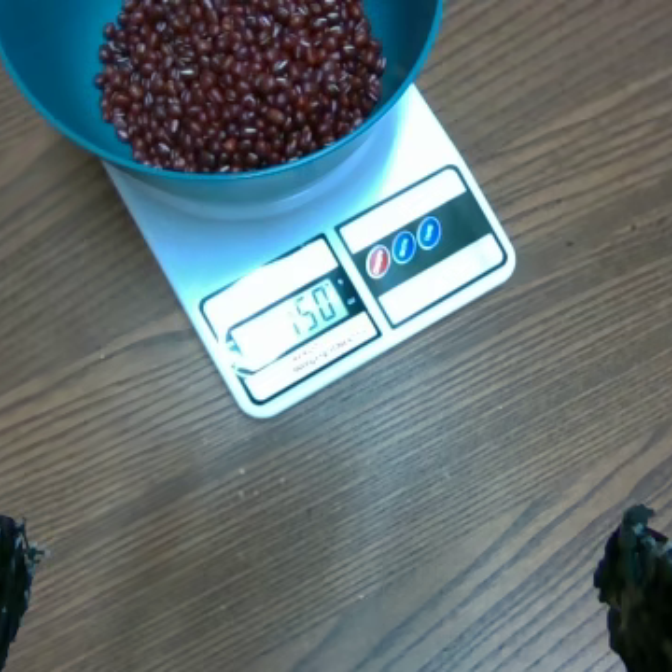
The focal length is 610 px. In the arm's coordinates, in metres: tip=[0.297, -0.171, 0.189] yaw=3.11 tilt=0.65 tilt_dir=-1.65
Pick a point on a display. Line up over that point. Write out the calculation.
Display: at (312, 310)
Where the gripper would land: (305, 489)
Offset right in the picture ~ 0.001 m
Offset up in the picture ~ 0.083 m
Picture right, in the arm's axes = (cos(yaw), sin(yaw)) = (cos(3.11), sin(3.11)) = (-1.000, 0.032)
Picture up, in the arm's axes = (-sin(yaw), cos(yaw)) = (-0.032, -1.000)
Move = offset right * picture right + offset up * picture up = 0.001 * (-1.000, 0.032) + 0.083 * (-0.032, -1.000) = (-0.004, -0.083) m
Target = tip + move = (0.297, -0.171) + (-0.004, -0.083) = (0.293, -0.254) m
Distance to move = sqrt((-0.004)**2 + (-0.083)**2) = 0.083 m
Lined up before moving (within 0.02 m)? 0.083 >= 0.02, so no
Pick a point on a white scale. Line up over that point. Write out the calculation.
White scale: at (316, 273)
Where the gripper would land: (305, 489)
Offset right in the picture ~ 0.003 m
Offset up in the picture ~ 0.100 m
Picture right, in the arm's axes = (cos(yaw), sin(yaw)) = (cos(3.11), sin(3.11)) = (-1.000, 0.032)
Picture up, in the arm's axes = (-sin(yaw), cos(yaw)) = (-0.032, -1.000)
Move = offset right * picture right + offset up * picture up = 0.003 * (-1.000, 0.032) + 0.100 * (-0.032, -1.000) = (-0.006, -0.100) m
Target = tip + move = (0.297, -0.171) + (-0.006, -0.100) = (0.291, -0.271) m
Distance to move = sqrt((-0.006)**2 + (-0.100)**2) = 0.100 m
Lined up before moving (within 0.02 m)? 0.100 >= 0.02, so no
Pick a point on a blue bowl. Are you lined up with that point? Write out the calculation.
Blue bowl: at (47, 30)
Where the gripper would land: (305, 489)
Offset right in the picture ~ -0.110 m
Offset up in the picture ~ 0.185 m
Picture right, in the arm's axes = (cos(yaw), sin(yaw)) = (cos(3.11), sin(3.11)) = (-1.000, 0.032)
Picture up, in the arm's axes = (-sin(yaw), cos(yaw)) = (-0.032, -1.000)
Move = offset right * picture right + offset up * picture up = -0.110 * (-1.000, 0.032) + 0.185 * (-0.032, -1.000) = (0.104, -0.189) m
Target = tip + move = (0.297, -0.171) + (0.104, -0.189) = (0.401, -0.360) m
Distance to move = sqrt(0.104**2 + (-0.189)**2) = 0.216 m
Lined up (within 0.02 m)? 0.216 >= 0.02, so no
